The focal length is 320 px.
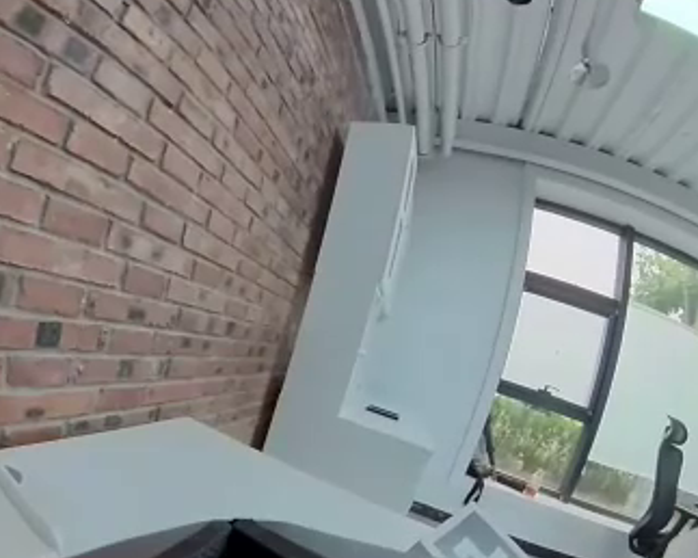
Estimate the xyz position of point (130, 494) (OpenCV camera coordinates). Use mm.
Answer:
(-261, 272, 289)

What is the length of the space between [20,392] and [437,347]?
2333 mm

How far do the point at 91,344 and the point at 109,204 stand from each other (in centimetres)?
23.8

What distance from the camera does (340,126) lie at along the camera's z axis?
1.506 metres

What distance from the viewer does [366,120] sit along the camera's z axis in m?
1.960

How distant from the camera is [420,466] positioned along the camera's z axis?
107.2 cm

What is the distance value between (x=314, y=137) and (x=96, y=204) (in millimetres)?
950

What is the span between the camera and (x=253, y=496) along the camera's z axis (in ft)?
1.353

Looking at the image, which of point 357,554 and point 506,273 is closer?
point 357,554

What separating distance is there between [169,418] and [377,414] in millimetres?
1007

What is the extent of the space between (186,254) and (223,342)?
0.307m

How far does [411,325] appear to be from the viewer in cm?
237.0

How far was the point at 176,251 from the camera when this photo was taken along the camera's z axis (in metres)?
0.599

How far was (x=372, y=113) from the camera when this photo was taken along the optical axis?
6.870ft

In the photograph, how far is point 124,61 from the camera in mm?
409

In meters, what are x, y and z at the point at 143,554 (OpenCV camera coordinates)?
(-0.047, 0.070, 0.052)

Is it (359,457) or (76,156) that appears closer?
(76,156)

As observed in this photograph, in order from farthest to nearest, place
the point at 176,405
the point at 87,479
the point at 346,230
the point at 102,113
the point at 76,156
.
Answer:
the point at 346,230, the point at 176,405, the point at 102,113, the point at 76,156, the point at 87,479

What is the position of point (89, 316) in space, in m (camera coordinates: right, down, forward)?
(-0.402, 0.044, 0.405)

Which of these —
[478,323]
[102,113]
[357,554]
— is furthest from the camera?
[478,323]

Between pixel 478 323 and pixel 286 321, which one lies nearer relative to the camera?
pixel 286 321

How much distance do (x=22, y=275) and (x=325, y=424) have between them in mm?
1079

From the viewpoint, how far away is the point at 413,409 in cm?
224.7
